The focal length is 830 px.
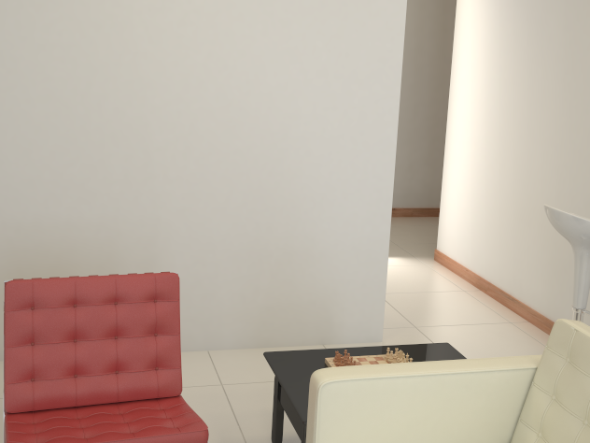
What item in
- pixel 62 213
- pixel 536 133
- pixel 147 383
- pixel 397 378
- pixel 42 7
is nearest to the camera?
pixel 397 378

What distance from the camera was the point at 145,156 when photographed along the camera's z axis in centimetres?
453

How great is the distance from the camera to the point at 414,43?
8.39 metres

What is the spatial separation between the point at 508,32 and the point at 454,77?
35.6 inches

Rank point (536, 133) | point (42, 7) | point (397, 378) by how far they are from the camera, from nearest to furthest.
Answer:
point (397, 378) → point (42, 7) → point (536, 133)

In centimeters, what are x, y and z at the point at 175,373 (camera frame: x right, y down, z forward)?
(-50, 63, 350)

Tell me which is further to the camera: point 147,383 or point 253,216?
point 253,216

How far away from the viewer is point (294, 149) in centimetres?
474

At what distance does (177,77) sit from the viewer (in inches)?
176

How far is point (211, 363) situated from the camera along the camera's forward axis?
15.5 ft

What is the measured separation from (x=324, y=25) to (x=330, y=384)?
2502 mm

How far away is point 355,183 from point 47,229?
175 cm

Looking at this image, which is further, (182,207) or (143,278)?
(182,207)

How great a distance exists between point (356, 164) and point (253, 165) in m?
0.62

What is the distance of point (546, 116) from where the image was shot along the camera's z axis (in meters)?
5.41

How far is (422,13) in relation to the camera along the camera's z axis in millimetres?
8343

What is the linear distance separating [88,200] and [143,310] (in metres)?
1.25

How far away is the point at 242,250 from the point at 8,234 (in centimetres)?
127

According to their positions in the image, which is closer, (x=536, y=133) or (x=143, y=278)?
(x=143, y=278)

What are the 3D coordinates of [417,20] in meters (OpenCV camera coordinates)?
(1.26, -2.07, 8.34)

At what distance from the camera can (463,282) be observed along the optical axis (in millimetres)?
6510

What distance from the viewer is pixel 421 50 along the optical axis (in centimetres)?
843

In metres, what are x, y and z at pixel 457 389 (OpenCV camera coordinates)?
(0.55, 0.57, 2.85)
